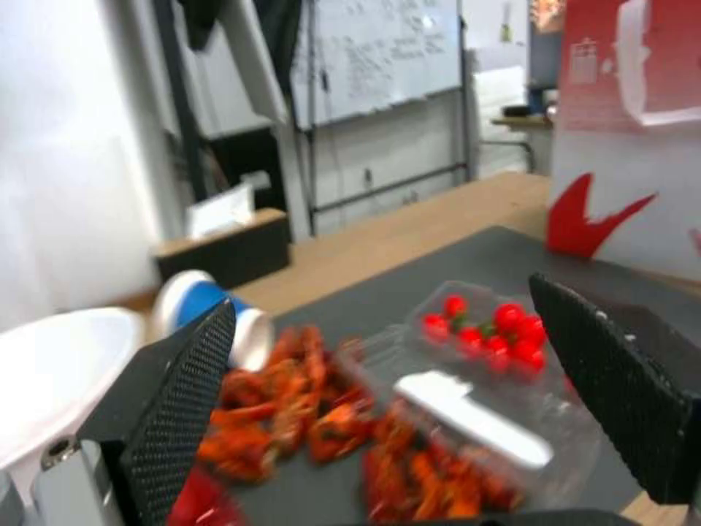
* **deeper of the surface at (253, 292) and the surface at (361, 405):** the surface at (253, 292)
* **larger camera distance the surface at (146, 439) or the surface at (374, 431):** the surface at (374, 431)
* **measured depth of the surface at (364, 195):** 308 centimetres
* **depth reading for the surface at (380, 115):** 297 centimetres
